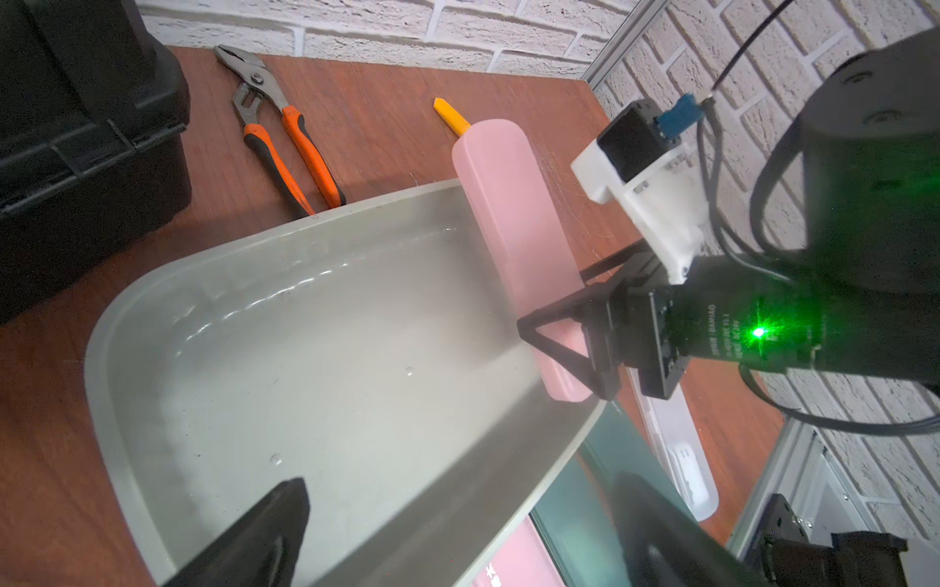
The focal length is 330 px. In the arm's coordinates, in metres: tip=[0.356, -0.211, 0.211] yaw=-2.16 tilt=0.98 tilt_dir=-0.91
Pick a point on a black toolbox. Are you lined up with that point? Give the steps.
Black toolbox: pixel (96, 92)
Spot straight below the gripper: (357, 476)
Error right in the picture ~ -0.159 m
Error up in the picture ~ 0.155 m
Picture right, in the arm's axes = (cos(yaw), sin(yaw)) = (cos(-2.16), sin(-2.16)) = (-0.556, -0.831)
Picture up, in the arm's axes = (-sin(yaw), cos(yaw)) = (0.831, -0.556)
Move = error right * picture right + error up * picture up = -0.159 * (-0.556, -0.831) + 0.155 * (0.831, -0.556) = (0.217, 0.046) m
New position = tip + move = (0.356, -0.211) + (0.217, 0.046) = (0.573, -0.165) m
Distance to move = sqrt(0.217**2 + 0.046**2) = 0.222 m
Lined up (within 0.02 m)? 0.222 >= 0.02, so no
